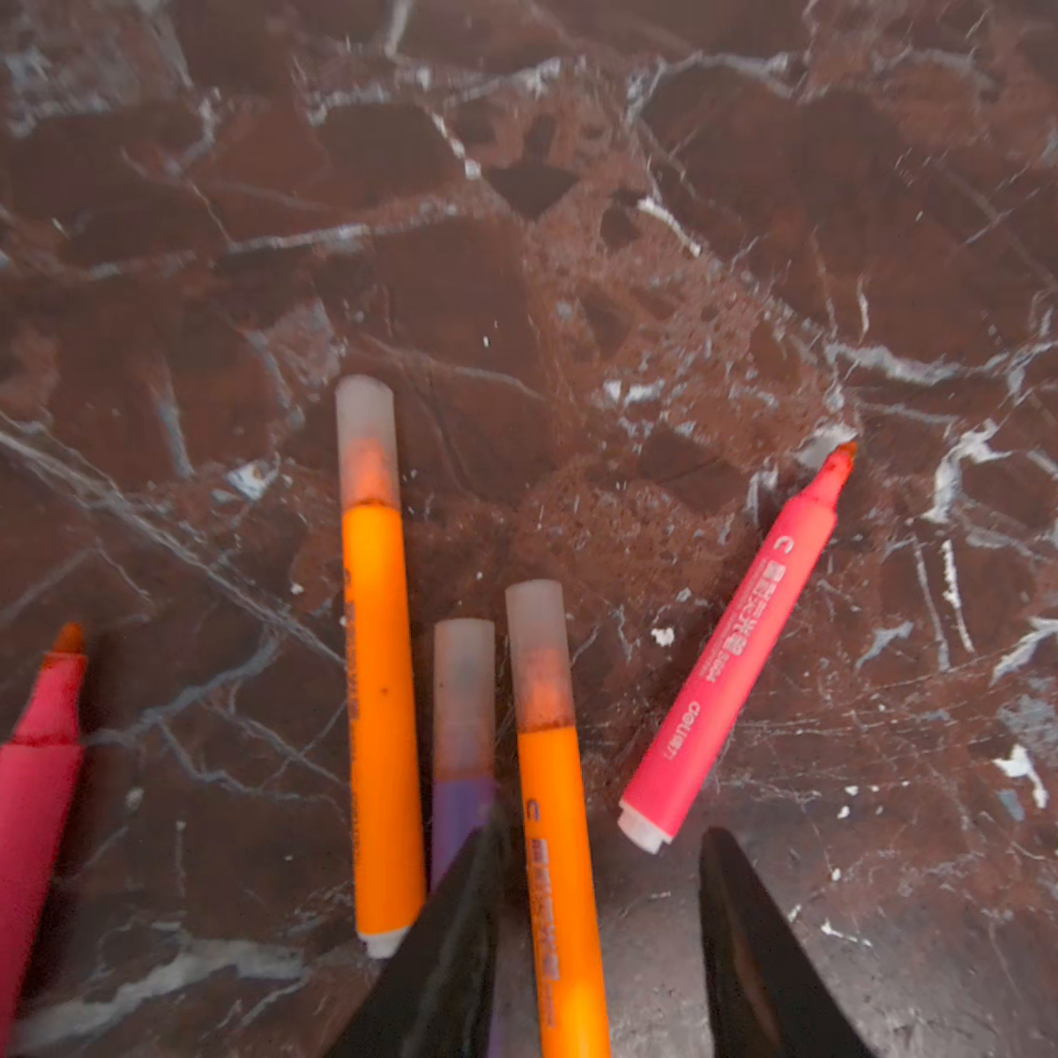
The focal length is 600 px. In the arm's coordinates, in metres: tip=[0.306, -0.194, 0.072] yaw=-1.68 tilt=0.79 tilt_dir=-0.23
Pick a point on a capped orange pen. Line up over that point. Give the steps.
Capped orange pen: pixel (555, 824)
Spot straight below the gripper: (570, 824)
Gap right in the picture ~ -0.003 m
Gap up in the picture ~ 0.000 m
Picture right, in the arm's axes = (cos(yaw), sin(yaw)) = (cos(-1.68), sin(-1.68)) = (-0.109, -0.994)
Picture up, in the arm's axes = (-sin(yaw), cos(yaw)) = (0.994, -0.109)
Move = gap right * picture right + gap up * picture up = -0.003 * (-0.109, -0.994) + 0.000 * (0.994, -0.109) = (0.000, 0.003) m
New position = tip + move = (0.306, -0.194) + (0.000, 0.003) = (0.306, -0.191) m
Length of the move = sqrt(0.000**2 + 0.003**2) = 0.003 m
Already lined up (within 0.02 m)? 0.003 < 0.02, so yes
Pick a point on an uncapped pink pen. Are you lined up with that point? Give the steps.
Uncapped pink pen: pixel (728, 650)
Spot straight below the gripper: (570, 824)
Gap right in the picture ~ 0.041 m
Gap up in the picture ~ 0.038 m
Picture right, in the arm's axes = (cos(yaw), sin(yaw)) = (cos(-1.68), sin(-1.68)) = (-0.109, -0.994)
Picture up, in the arm's axes = (-sin(yaw), cos(yaw)) = (0.994, -0.109)
Move = gap right * picture right + gap up * picture up = 0.041 * (-0.109, -0.994) + 0.038 * (0.994, -0.109) = (0.033, -0.045) m
New position = tip + move = (0.306, -0.194) + (0.033, -0.045) = (0.339, -0.239) m
Length of the move = sqrt(0.033**2 + (-0.045)**2) = 0.056 m
Lined up (within 0.02 m)? 0.056 >= 0.02, so no
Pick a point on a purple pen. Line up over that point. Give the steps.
Purple pen: pixel (462, 732)
Spot straight below the gripper: (570, 824)
Gap right in the picture ~ -0.026 m
Gap up in the picture ~ 0.019 m
Picture right, in the arm's axes = (cos(yaw), sin(yaw)) = (cos(-1.68), sin(-1.68)) = (-0.109, -0.994)
Picture up, in the arm's axes = (-sin(yaw), cos(yaw)) = (0.994, -0.109)
Move = gap right * picture right + gap up * picture up = -0.026 * (-0.109, -0.994) + 0.019 * (0.994, -0.109) = (0.022, 0.024) m
New position = tip + move = (0.306, -0.194) + (0.022, 0.024) = (0.328, -0.170) m
Length of the move = sqrt(0.022**2 + 0.024**2) = 0.033 m
Already lined up (within 0.02 m)? 0.033 >= 0.02, so no
